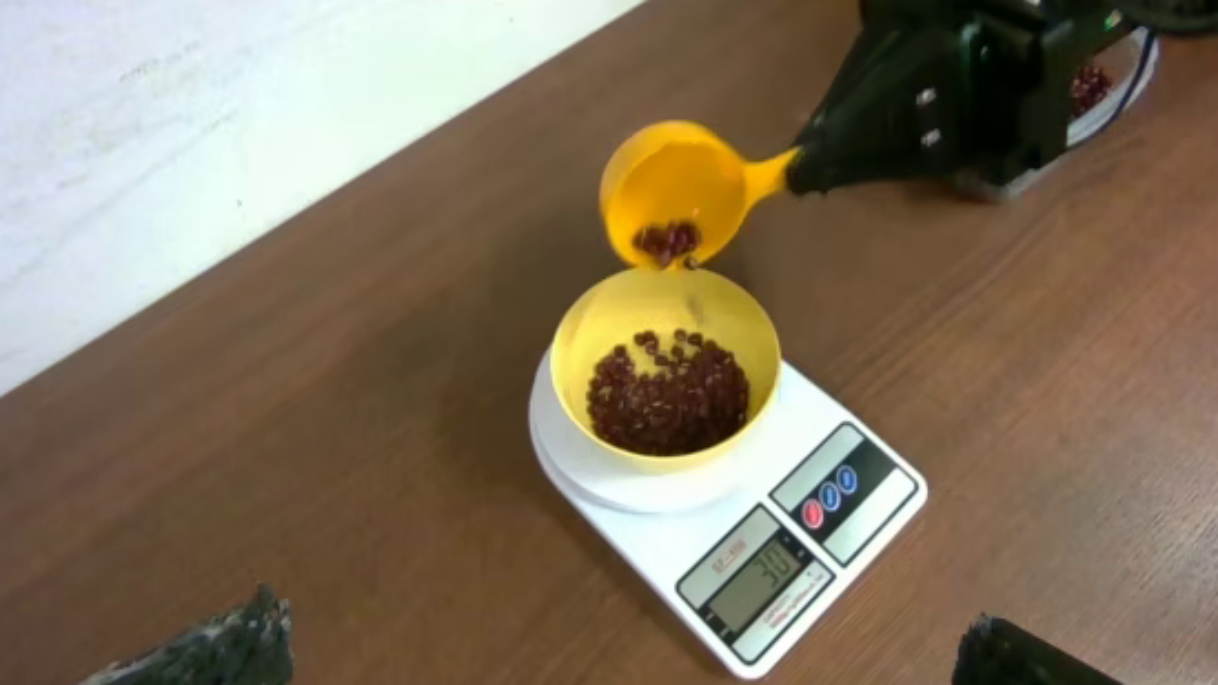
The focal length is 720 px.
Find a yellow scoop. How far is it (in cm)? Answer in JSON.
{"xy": [679, 176], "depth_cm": 30.4}
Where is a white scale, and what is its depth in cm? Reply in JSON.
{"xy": [753, 530], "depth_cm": 39.1}
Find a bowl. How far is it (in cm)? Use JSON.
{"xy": [640, 302], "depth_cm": 41.9}
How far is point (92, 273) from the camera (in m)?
0.489
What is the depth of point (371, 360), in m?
0.493
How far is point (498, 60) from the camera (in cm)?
60.9
